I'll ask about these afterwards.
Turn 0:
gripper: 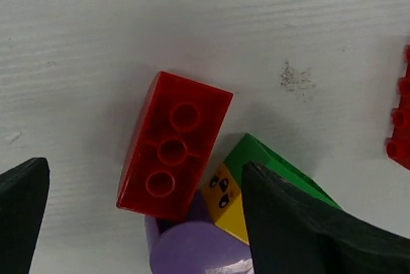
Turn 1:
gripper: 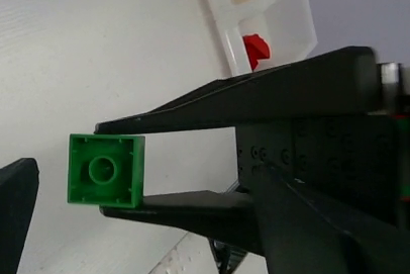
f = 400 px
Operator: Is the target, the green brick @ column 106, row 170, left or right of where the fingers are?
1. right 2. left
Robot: 2
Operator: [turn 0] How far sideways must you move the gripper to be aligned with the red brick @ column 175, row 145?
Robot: Right 13 mm.
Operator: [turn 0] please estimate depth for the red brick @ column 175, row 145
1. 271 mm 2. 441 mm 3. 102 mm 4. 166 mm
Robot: 4
